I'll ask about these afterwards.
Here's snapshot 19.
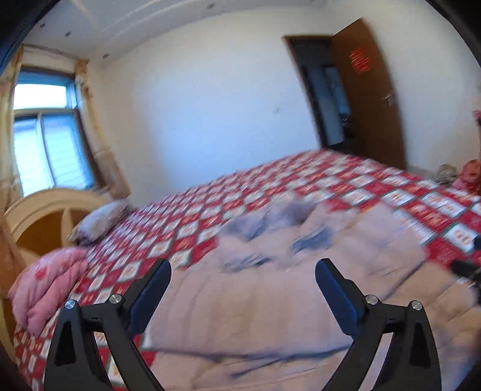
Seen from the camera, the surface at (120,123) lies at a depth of 1.8 m.
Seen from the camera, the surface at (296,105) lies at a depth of 2.0 m.
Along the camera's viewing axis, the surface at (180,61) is 1.6 m out.
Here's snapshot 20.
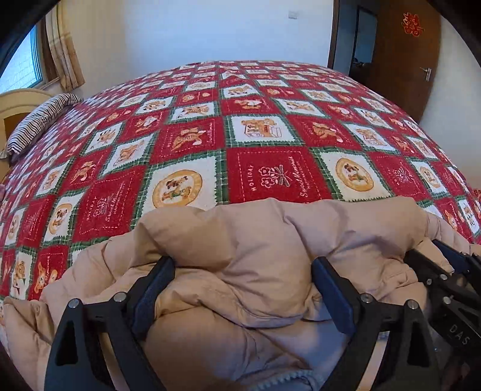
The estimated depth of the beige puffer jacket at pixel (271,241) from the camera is 0.1 m.
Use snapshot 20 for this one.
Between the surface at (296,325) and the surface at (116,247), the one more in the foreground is the surface at (296,325).
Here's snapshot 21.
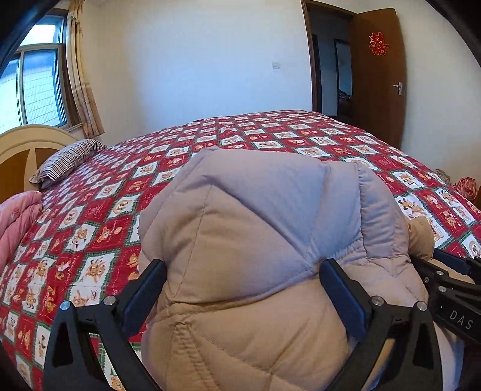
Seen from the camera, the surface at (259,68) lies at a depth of 1.6 m.
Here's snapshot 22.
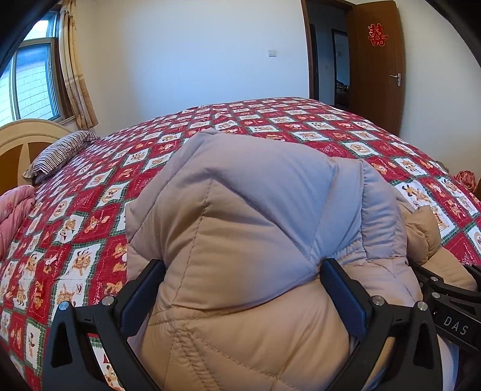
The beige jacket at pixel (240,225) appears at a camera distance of 0.1 m.
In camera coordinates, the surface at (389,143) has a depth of 0.4 m.
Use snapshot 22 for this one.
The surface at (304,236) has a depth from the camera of 0.1 m.
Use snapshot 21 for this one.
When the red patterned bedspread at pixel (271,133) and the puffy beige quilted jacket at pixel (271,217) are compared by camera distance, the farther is the red patterned bedspread.
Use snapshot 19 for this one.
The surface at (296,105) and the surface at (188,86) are 1.3 m apart.
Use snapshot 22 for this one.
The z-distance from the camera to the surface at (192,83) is 1.6 m.
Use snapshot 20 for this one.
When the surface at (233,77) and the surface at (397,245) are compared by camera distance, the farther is the surface at (233,77).
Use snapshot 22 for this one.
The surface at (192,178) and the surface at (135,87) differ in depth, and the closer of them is the surface at (192,178).
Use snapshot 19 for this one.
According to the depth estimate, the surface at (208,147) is 2.1 m from the camera.
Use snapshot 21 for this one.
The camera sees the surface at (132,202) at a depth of 0.4 m.
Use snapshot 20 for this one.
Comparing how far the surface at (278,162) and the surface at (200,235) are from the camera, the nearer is the surface at (200,235).
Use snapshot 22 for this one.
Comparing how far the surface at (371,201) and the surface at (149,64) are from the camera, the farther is the surface at (149,64).
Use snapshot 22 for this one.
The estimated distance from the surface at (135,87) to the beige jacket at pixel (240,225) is 2.2 m.
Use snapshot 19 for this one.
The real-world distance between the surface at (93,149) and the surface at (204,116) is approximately 1.3 m.
